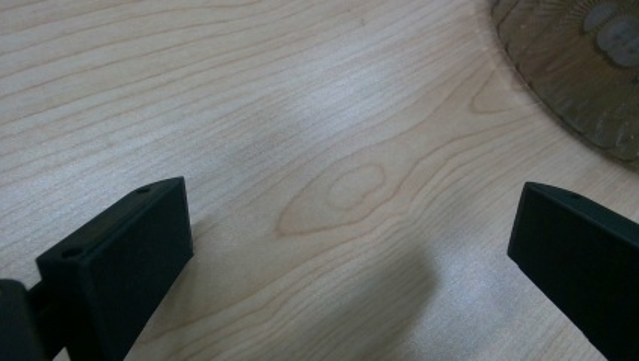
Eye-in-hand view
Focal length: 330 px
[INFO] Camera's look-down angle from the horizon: 66 degrees
